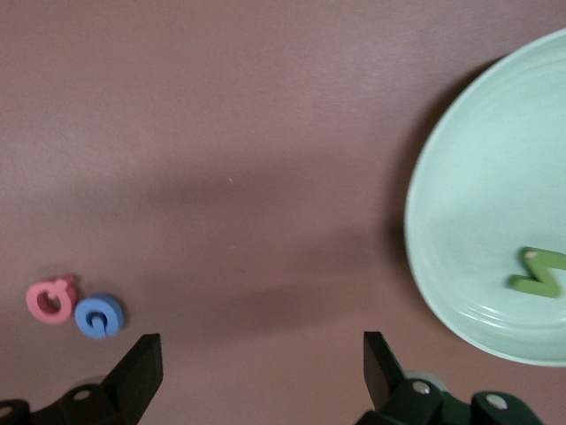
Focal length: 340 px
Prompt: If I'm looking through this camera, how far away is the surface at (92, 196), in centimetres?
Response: 22.7 centimetres.

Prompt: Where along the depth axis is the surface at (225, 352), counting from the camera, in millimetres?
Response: Approximately 251 millimetres.

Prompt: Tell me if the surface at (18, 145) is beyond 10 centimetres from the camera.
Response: yes

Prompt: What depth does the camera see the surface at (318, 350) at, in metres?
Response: 0.247 metres.

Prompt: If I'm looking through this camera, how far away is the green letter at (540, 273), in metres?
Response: Around 0.220 metres.

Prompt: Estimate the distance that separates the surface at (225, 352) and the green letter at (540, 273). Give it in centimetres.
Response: Just about 22.2 centimetres.

